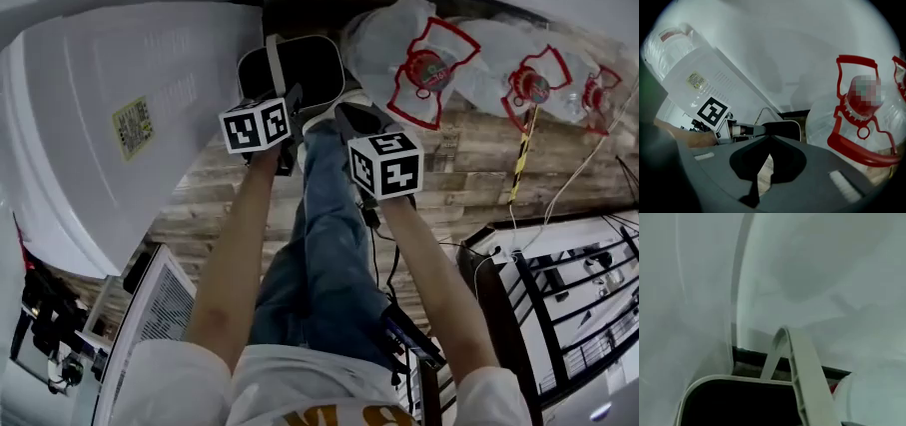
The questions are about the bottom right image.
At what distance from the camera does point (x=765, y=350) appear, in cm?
42cm
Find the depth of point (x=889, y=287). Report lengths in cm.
19cm
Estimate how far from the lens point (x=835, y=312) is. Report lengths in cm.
26cm
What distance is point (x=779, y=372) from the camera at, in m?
0.50m
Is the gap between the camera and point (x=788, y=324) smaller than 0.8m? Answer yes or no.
yes
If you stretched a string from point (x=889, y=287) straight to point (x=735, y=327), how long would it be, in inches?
14in
